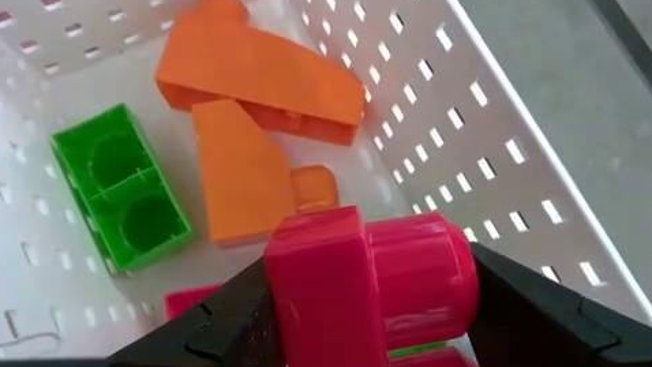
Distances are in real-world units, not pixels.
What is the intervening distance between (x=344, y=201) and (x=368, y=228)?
13.7cm

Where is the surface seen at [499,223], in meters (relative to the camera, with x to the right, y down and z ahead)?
(0.062, 0.014, 0.156)

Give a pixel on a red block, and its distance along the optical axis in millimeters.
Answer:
(373, 318), 82 millimeters

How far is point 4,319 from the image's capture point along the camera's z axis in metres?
0.102

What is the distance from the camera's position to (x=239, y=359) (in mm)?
65

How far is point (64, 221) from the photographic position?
16.5 cm

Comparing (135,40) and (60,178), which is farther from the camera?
(135,40)

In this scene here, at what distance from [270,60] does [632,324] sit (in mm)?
181

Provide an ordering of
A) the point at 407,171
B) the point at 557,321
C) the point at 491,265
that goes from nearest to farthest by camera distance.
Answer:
1. the point at 557,321
2. the point at 491,265
3. the point at 407,171

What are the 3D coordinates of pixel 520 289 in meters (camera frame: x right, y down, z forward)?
(0.034, 0.019, 0.076)

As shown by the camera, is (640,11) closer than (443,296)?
No

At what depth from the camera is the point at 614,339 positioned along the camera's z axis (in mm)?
59

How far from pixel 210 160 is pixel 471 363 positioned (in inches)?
5.52

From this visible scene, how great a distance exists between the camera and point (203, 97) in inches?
8.24

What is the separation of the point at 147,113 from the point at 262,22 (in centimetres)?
8.0

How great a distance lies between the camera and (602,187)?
33.75 inches

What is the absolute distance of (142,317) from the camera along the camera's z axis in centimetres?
19.6

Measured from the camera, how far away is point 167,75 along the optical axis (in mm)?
203
